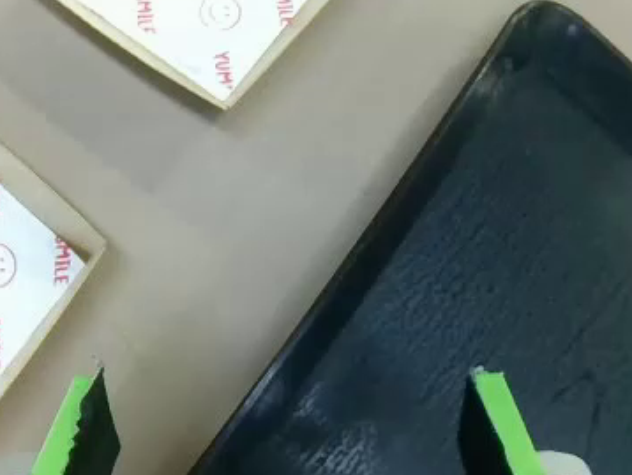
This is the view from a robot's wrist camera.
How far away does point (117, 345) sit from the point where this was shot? Approximately 23.7 cm
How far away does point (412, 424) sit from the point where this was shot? Approximately 25.1 cm
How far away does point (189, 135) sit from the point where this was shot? Approximately 25.3 cm
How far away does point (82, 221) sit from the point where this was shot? Approximately 23.0 cm
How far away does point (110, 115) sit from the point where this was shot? Approximately 24.8 cm
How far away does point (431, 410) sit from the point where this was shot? Approximately 25.3 cm
